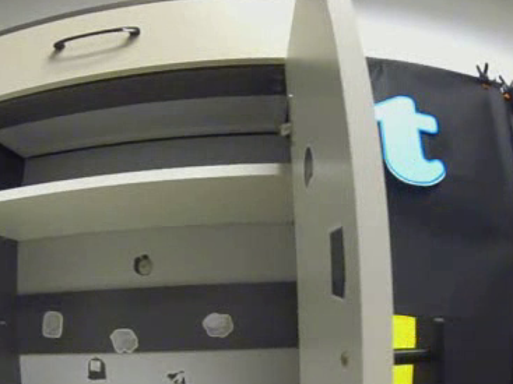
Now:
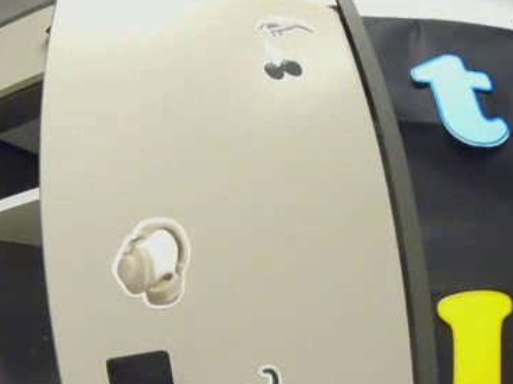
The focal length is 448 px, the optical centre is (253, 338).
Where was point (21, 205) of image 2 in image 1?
[9, 200]
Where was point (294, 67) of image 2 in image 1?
moved
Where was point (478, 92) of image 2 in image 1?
[423, 134]
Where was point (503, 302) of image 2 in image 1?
[420, 326]
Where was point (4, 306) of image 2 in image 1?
out of view
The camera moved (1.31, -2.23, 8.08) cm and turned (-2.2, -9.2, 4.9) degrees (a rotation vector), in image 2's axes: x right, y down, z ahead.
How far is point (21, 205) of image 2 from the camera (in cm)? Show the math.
Same point in image 1: (9, 200)
Lens distortion: too large to triangulate
Estimated depth ≈ 41.4 cm
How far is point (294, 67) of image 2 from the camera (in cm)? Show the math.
Same point in image 1: it moved, so can't triangulate
Estimated depth ≈ 30.6 cm
